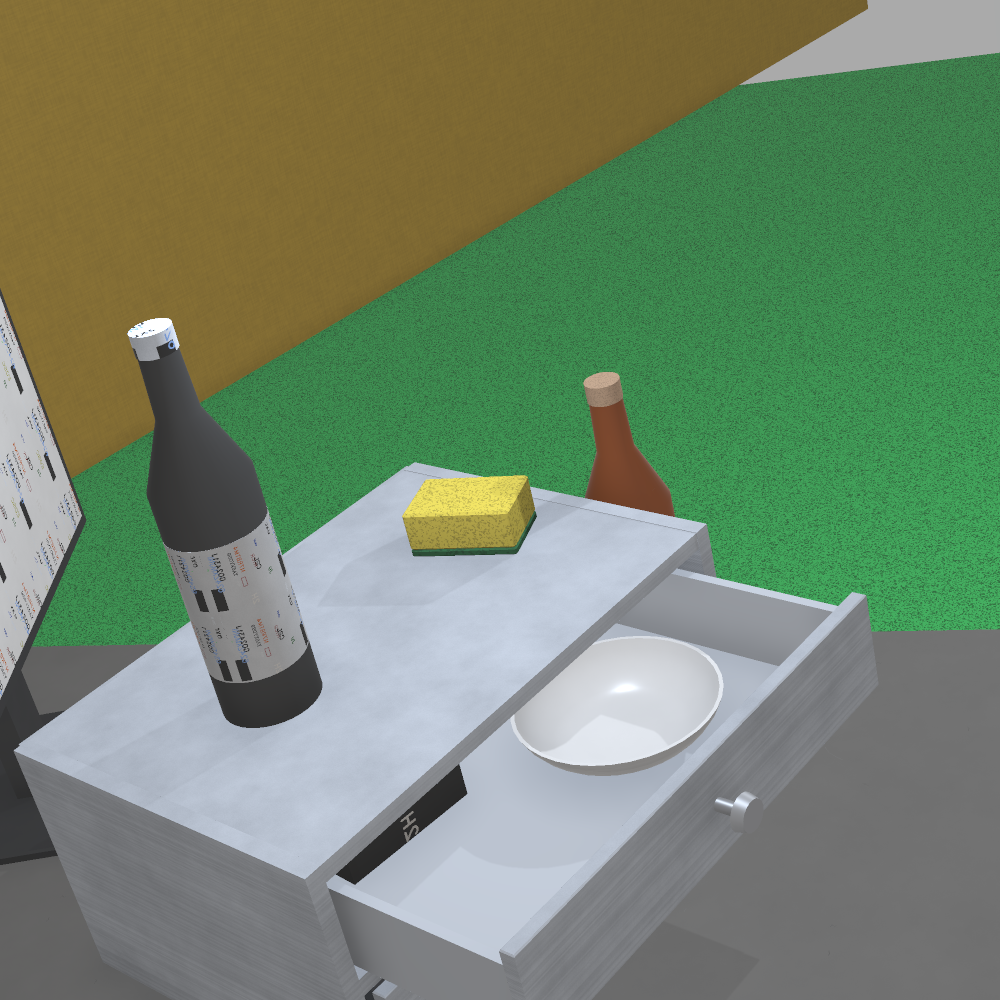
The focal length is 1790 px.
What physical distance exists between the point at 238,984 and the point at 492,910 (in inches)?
8.09

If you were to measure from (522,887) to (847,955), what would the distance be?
241 millimetres

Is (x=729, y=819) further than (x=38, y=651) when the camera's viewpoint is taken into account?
No

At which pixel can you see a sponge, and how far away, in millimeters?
(470, 516), 1422 millimeters

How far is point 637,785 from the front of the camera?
129.6cm

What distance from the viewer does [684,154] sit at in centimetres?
523.8

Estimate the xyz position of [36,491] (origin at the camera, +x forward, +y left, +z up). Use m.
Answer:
(1.731, 0.447, 0.008)

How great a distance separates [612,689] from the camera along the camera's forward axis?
4.566 ft

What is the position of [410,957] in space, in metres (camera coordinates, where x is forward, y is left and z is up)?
(1.141, 0.057, -0.291)

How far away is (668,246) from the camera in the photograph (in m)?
4.633

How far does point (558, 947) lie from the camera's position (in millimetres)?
1085

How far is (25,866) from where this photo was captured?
1.567 metres

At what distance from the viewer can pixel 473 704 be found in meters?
1.259

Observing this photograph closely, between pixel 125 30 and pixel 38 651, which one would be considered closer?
pixel 38 651

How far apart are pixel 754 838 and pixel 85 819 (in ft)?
1.670

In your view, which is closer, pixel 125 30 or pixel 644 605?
pixel 644 605

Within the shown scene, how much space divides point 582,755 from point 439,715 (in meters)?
0.136

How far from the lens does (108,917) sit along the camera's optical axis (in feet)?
4.518
